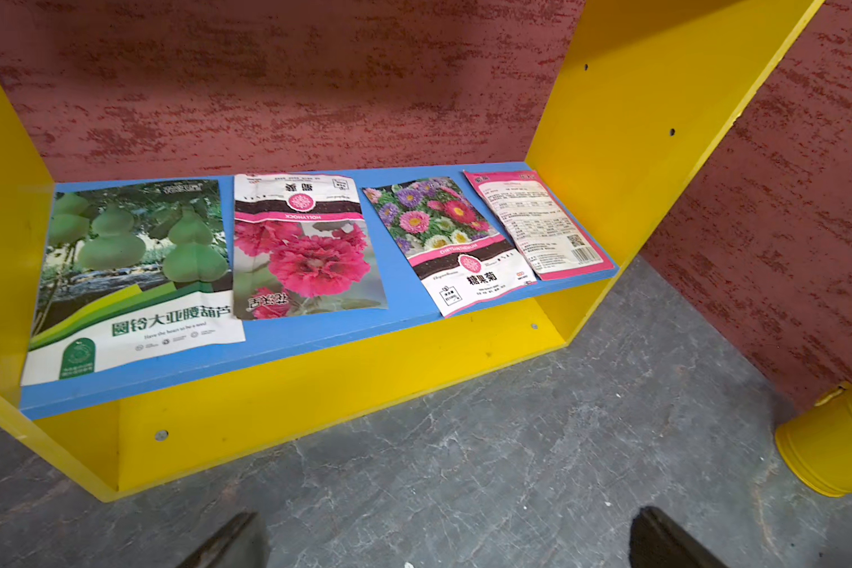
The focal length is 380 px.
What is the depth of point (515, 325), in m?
0.516
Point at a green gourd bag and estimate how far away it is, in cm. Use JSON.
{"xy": [132, 269], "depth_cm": 27.1}
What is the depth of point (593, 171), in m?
0.431
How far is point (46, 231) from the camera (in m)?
0.280
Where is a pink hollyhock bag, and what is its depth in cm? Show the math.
Pixel: (301, 252)
Edges: (234, 247), (370, 243)
Size in the image = sqrt((370 - 234)**2 + (247 - 243)**2) = 136 px
True size ~ 11.0 cm
Distance from the camera = focal length * true size / size in the image = 380 * 11.0 / 136 = 30.7 cm
